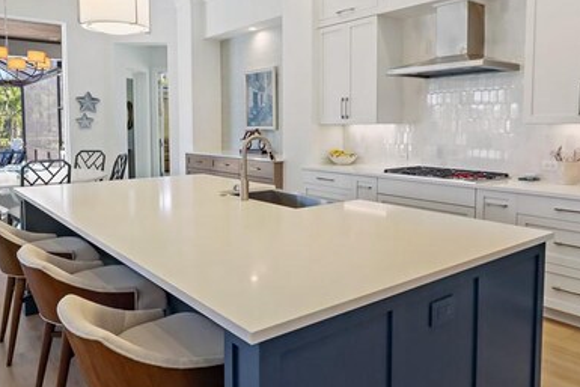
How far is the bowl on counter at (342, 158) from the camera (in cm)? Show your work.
Edge pixels: (327, 156), (356, 159)
Real size ~ 29.8 cm
Size in pixels = sqrt((356 - 327)**2 + (159 - 156)**2) = 29 px
Focal length ~ 500 px
Depth = focal length * real size / size in pixels = 500 * 29.8 / 29 = 513.8 cm
